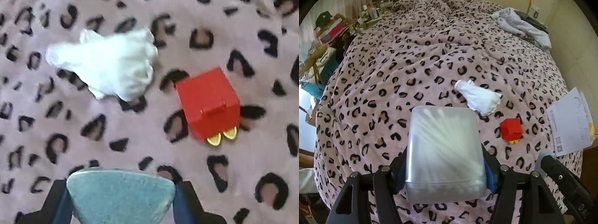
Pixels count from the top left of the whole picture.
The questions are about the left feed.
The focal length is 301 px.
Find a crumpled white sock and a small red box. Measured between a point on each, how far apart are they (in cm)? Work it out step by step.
Crumpled white sock: pixel (109, 64), depth: about 31.8 cm
Small red box: pixel (208, 102), depth: about 26.4 cm
Gap in the image plane: about 10.0 cm
Depth gap = 31.8 - 26.4 = 5.4 cm
Total distance = sqrt(gap in the image plane^2 + depth gap^2) = sqrt(10.0^2 + 5.4^2) = 11.4 cm
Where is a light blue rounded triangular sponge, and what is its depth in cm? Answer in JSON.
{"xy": [119, 209], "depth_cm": 11.7}
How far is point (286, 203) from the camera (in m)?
0.233
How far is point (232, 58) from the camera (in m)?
0.305
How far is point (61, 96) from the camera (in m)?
0.384
